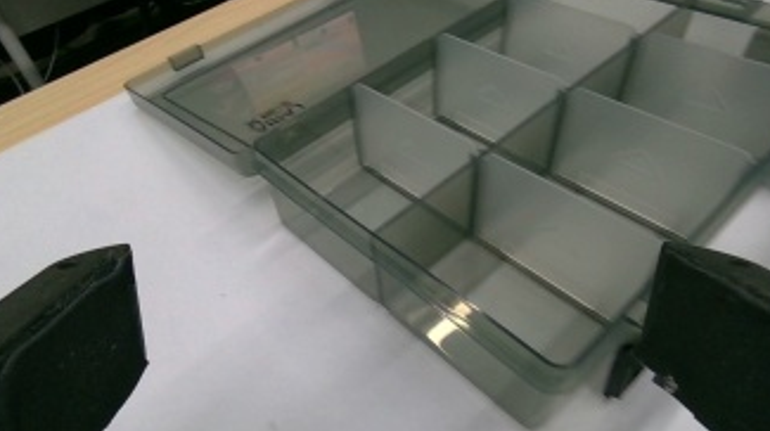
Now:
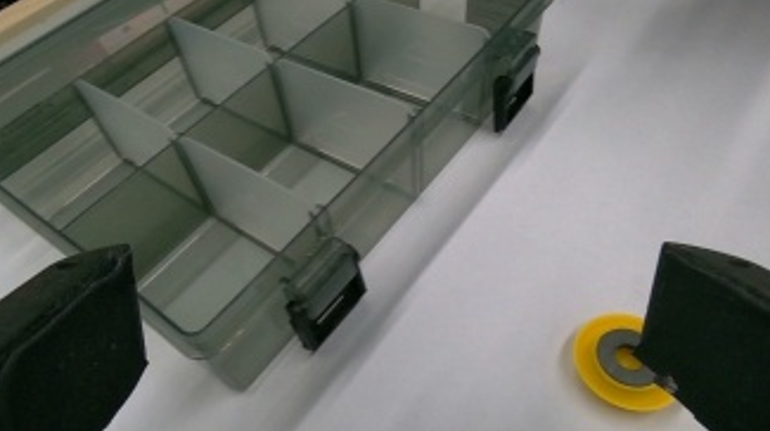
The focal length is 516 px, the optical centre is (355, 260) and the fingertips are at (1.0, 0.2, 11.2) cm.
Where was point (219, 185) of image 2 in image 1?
[506, 208]
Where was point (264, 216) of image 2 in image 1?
[541, 245]
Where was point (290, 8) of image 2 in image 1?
[548, 38]
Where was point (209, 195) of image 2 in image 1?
[482, 217]
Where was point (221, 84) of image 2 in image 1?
[477, 106]
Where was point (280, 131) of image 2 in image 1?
[539, 162]
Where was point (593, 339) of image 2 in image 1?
out of view
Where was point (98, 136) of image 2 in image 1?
[348, 139]
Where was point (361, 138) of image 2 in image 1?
[653, 180]
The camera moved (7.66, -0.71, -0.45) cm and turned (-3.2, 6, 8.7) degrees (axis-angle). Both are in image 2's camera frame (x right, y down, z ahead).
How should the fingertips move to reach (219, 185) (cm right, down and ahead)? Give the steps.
Same point in image 1: (506, 208)
Lens distortion: small
Without the rotation = (506, 208) rotated by (3.2, -6, -8.7) degrees = (439, 162)
Shift in x = 439 − 219 = 220 px
Pixels from centre = 439 − 355 = 84 px
Depth = (focal length × move right − pixels from centre × move ahead) ÷ shift = (516 × 7.66 − 84 × (-0.45)) ÷ 220 = (3952.56 − (-37.8)) ÷ 220 = 3990.36 ÷ 220 = 18.1 cm
Right of the camera = (x − centre x) × depth ÷ focal length = (219 − 355) × 18.1 ÷ 516 = -4.8 cm
Down from the camera = (y − centre y) × depth ÷ focal length = (185 − 260) × 18.1 ÷ 516 = -2.6 cm
From the fingertips = (right, down, depth) − fingertips = (-4.8, -2.6, 18.1) − (1.0, 0.2, 11.2) = (-5.8, -2.8, 6.9) cm
Between the fingers? no
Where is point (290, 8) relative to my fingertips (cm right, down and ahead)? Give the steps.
Same point in image 1: (548, 38)
Lens distortion: small
Without the rotation = (548, 38) rotated by (3.2, -6, -8.7) degrees = (456, -13)
Shift in x = 456 − 290 = 166 px
Pixels from centre = 456 − 355 = 101 px
Depth = (focal length × move right − pixels from centre × move ahead) ÷ shift = (516 × 7.66 − 101 × (-0.45)) ÷ 166 = (3952.56 − (-45.45)) ÷ 166 = 3998.01 ÷ 166 = 24.1 cm
Right of the camera = (x − centre x) × depth ÷ focal length = (290 − 355) × 24.1 ÷ 516 = -3.0 cm
Down from the camera = (y − centre y) × depth ÷ focal length = (8 − 260) × 24.1 ÷ 516 = -11.8 cm
From the fingertips = (right, down, depth) − fingertips = (-3.0, -11.8, 24.1) − (1.0, 0.2, 11.2) = (-4.0, -12.0, 12.9) cm
Between the fingers? no
